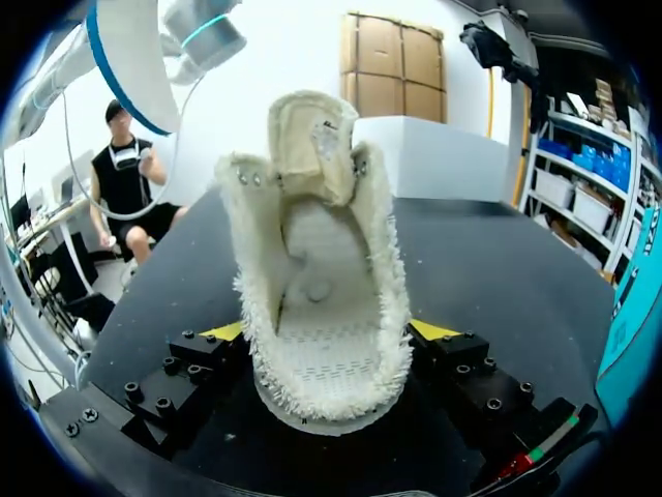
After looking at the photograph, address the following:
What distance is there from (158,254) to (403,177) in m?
0.378

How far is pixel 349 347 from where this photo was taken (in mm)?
96

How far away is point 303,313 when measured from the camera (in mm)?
119

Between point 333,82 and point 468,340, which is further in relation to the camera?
point 333,82

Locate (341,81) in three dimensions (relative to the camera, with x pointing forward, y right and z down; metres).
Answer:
(1.169, 0.071, -1.102)

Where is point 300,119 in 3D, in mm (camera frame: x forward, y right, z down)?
(139, -22, -91)

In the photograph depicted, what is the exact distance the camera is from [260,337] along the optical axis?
73mm

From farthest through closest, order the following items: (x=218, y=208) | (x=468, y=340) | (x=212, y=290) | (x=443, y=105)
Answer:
(x=443, y=105), (x=218, y=208), (x=212, y=290), (x=468, y=340)

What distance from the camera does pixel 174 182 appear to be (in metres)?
1.316

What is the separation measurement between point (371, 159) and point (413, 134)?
0.877 ft

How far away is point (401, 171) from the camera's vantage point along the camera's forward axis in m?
0.340

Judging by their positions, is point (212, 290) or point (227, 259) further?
point (227, 259)

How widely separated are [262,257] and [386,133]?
1.186 feet

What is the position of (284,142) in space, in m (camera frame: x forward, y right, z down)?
(0.146, -0.034, -0.076)

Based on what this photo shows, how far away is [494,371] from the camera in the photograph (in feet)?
0.172

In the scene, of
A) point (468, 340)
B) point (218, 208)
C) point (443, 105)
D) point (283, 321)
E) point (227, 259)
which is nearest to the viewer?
point (468, 340)

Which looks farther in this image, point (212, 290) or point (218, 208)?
point (218, 208)

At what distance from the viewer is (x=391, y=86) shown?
3.778 feet

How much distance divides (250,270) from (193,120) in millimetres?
1658

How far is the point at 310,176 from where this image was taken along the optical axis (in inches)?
6.23

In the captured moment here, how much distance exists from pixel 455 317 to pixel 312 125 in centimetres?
17.3

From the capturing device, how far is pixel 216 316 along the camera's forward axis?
0.435 feet

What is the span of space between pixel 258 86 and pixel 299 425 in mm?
1604
